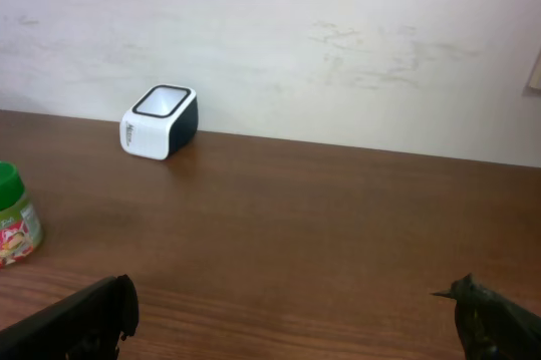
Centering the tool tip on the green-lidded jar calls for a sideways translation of 26 cm left.
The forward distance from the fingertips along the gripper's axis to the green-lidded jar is 17 cm.
